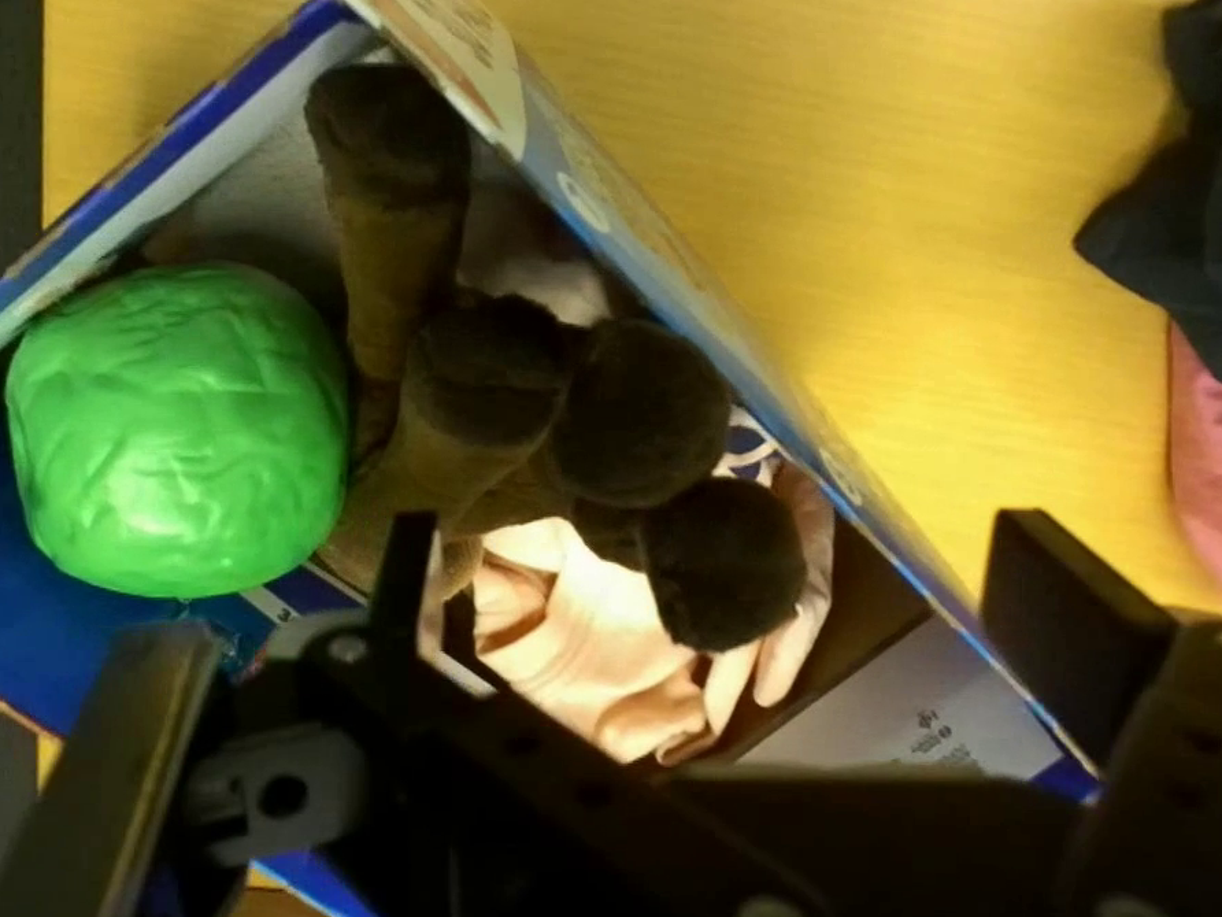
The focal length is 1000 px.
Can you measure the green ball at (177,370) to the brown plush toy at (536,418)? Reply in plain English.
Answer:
The 3D distance between the green ball at (177,370) and the brown plush toy at (536,418) comes to 7.5 cm.
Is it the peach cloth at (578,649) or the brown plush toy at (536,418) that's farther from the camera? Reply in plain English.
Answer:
Of the peach cloth at (578,649) and the brown plush toy at (536,418), the one sitting further away is the peach cloth.
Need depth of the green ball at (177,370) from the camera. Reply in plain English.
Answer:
Seen from the camera, the green ball at (177,370) lies at a depth of 20.2 cm.
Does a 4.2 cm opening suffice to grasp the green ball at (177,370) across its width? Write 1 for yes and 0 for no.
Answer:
0
